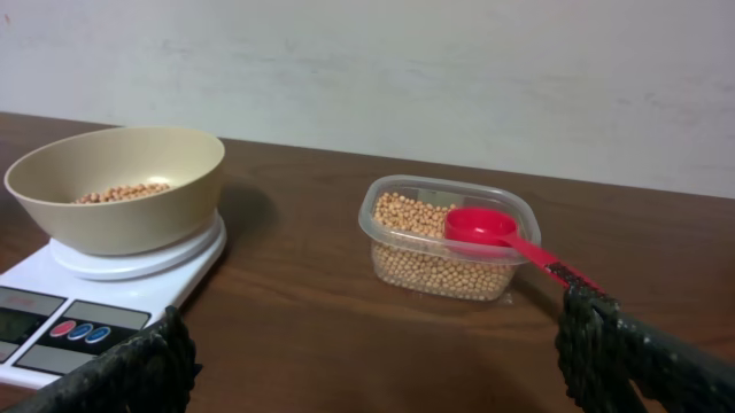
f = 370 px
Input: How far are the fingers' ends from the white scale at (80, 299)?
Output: 11.9 in
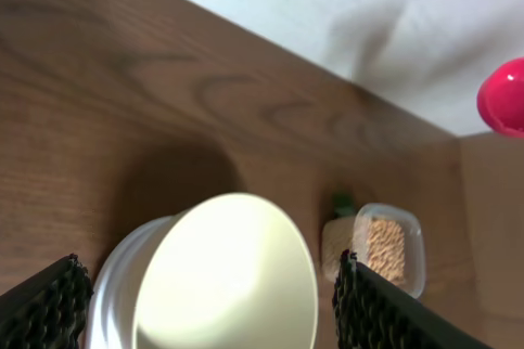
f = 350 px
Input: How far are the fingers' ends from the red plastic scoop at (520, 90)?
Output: 13.2 in
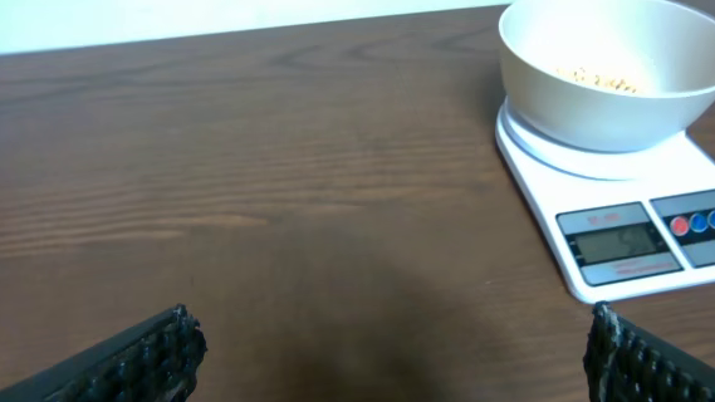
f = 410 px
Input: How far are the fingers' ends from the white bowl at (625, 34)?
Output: 14.6 in
